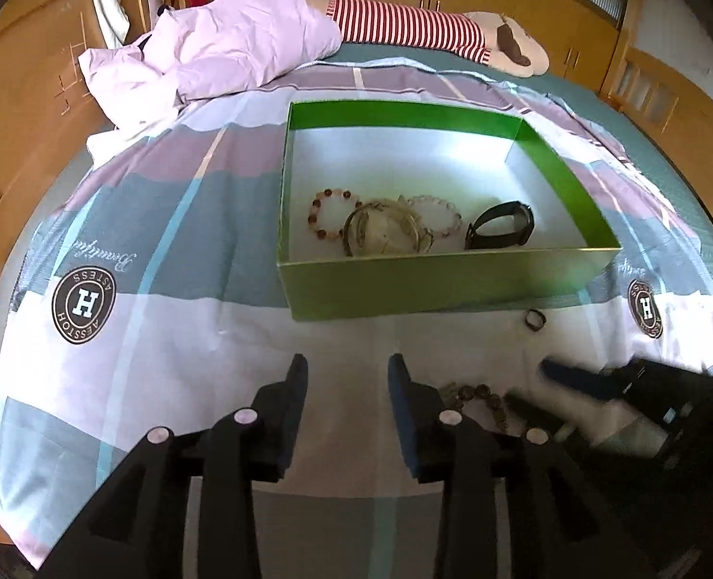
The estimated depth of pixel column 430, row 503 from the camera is 15 centimetres.
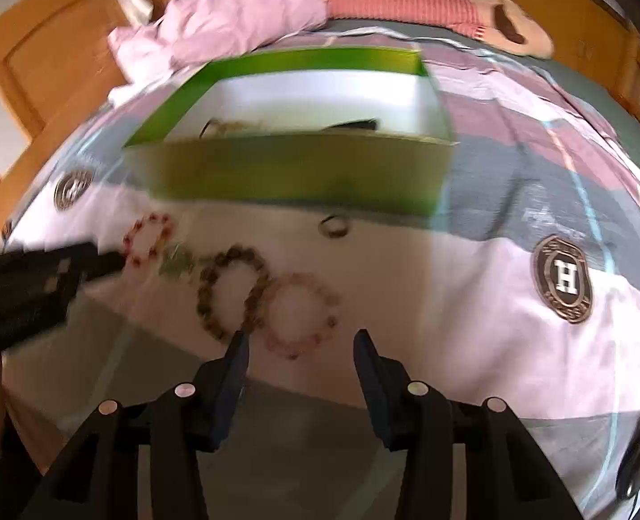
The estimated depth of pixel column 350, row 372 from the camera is 15 centimetres.
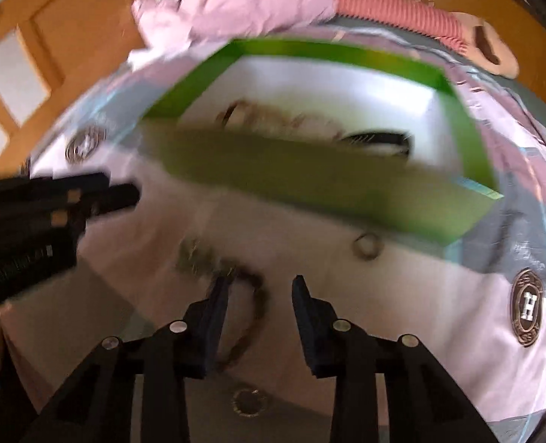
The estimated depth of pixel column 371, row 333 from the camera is 13 centimetres.
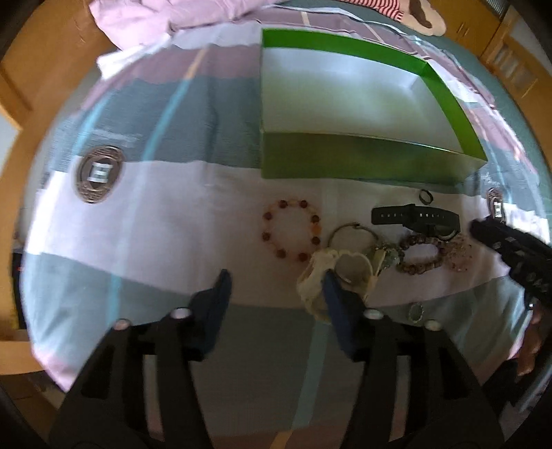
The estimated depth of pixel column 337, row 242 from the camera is 19 centimetres.
